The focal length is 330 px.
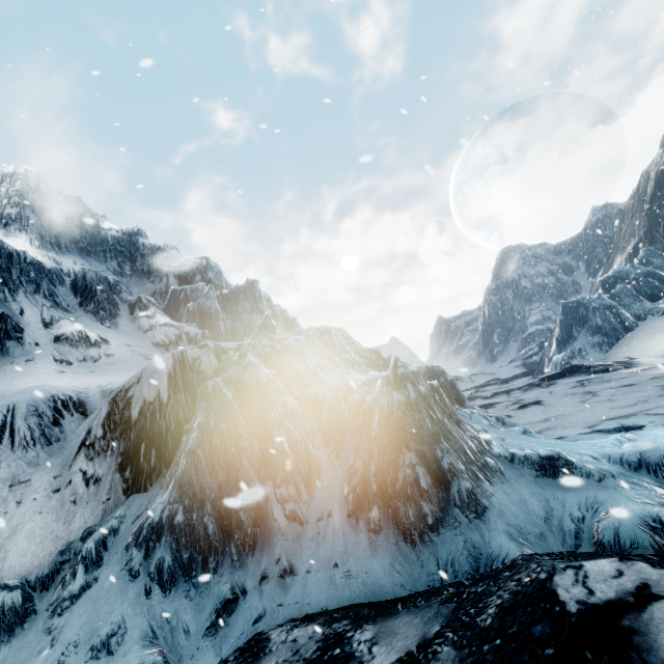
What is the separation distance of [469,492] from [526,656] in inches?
122

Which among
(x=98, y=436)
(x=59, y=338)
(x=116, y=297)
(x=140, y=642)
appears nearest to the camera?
(x=140, y=642)

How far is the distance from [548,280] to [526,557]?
88.9m

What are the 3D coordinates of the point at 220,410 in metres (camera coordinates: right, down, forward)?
(-2.25, 1.58, 6.69)

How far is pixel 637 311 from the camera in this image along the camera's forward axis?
33531 millimetres

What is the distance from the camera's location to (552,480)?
5.38 metres

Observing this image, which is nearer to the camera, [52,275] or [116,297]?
[52,275]

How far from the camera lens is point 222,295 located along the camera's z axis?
26.9 meters

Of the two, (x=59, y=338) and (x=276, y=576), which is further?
(x=59, y=338)

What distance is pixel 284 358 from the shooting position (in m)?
9.00

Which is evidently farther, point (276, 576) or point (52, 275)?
point (52, 275)

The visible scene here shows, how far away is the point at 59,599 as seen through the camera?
4.85 meters

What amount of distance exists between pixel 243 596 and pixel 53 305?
19.7 meters

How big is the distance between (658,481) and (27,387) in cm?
1531

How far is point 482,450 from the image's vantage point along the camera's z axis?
6.07 meters

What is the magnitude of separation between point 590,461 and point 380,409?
386cm

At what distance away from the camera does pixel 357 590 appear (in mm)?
4406

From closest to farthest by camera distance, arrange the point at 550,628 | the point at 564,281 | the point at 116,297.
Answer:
the point at 550,628
the point at 116,297
the point at 564,281

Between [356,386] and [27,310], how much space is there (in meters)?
18.0

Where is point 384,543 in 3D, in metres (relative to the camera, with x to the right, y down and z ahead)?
(0.78, 3.15, 4.95)

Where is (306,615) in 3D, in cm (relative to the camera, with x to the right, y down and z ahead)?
(-32, 356, 416)

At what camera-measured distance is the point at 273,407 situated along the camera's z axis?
23.0 ft

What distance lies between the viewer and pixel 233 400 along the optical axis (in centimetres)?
689
